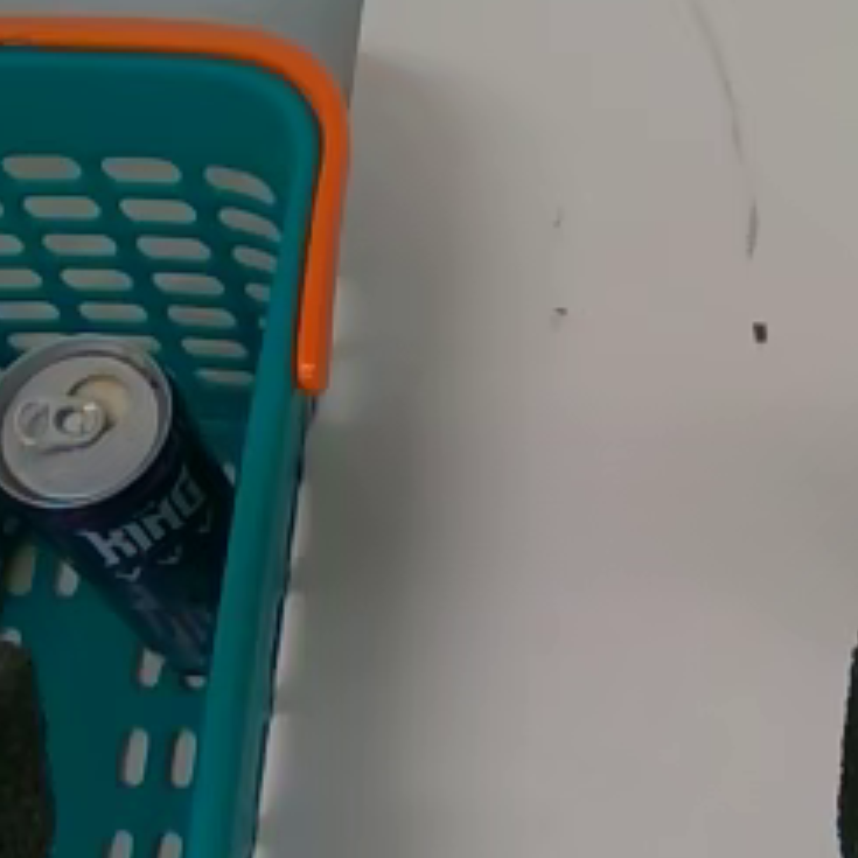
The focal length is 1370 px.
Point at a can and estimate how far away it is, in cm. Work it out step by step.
Position in the image: (96, 450)
Opposite edges: (69, 557), (195, 431)
Apparent size = √((195 − 69)² + (557 − 431)²) = 178 px
Physical size ≈ 5.2 cm
Depth = focal length × physical size / apparent size = 1370 × 5.2 / 178 = 40.0 cm
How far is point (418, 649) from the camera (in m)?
0.364
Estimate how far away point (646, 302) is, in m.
0.401
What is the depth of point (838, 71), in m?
0.430
